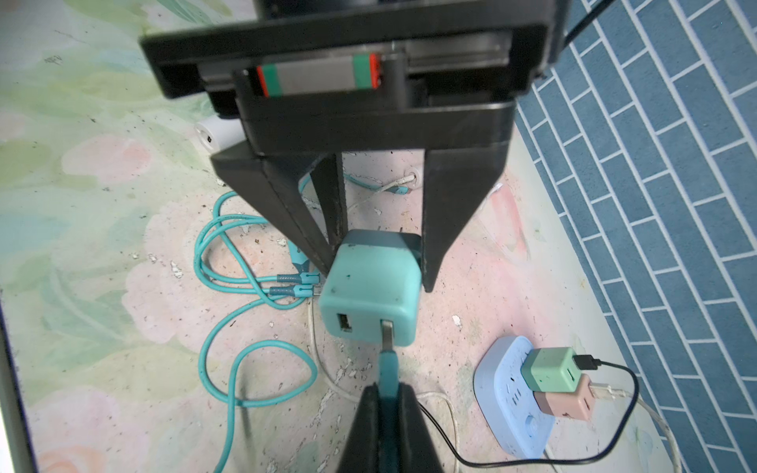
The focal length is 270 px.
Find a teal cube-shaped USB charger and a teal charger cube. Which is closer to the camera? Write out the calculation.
Teal cube-shaped USB charger: at (550, 371), depth ≈ 26.9 cm
Teal charger cube: at (371, 288), depth ≈ 11.0 cm
Depths: 11.0 < 26.9
Closer to the camera: teal charger cube
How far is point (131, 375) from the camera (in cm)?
15.3
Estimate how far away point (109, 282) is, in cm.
16.0
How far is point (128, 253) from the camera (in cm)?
16.9
